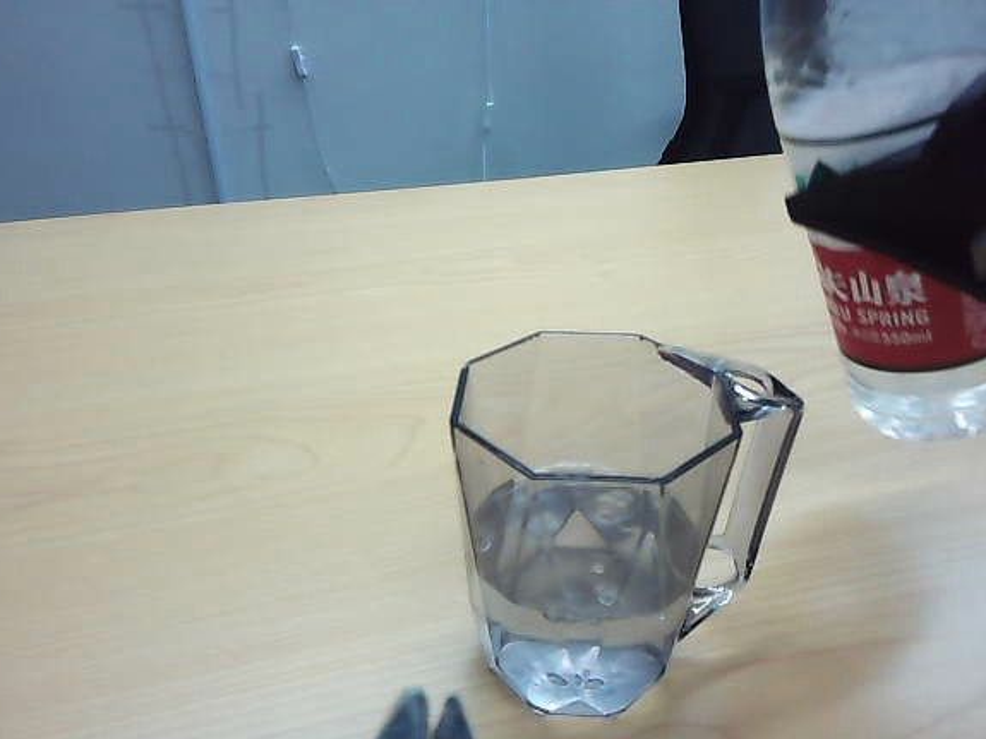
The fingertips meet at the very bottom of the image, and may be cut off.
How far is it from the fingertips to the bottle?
around 22.6 cm
